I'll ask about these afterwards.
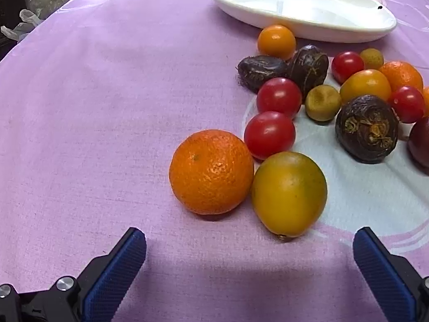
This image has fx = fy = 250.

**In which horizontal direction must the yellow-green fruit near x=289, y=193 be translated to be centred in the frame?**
Left.

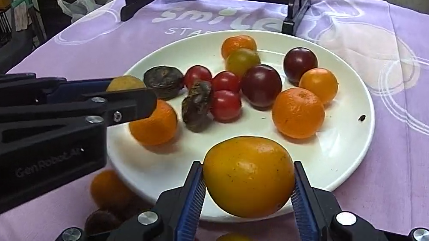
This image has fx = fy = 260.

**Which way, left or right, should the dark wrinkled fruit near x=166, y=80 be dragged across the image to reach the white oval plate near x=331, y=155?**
Right.

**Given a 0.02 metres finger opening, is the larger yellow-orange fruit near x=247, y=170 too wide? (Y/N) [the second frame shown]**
Y.

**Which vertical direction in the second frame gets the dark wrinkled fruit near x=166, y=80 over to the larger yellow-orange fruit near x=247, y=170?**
Down.

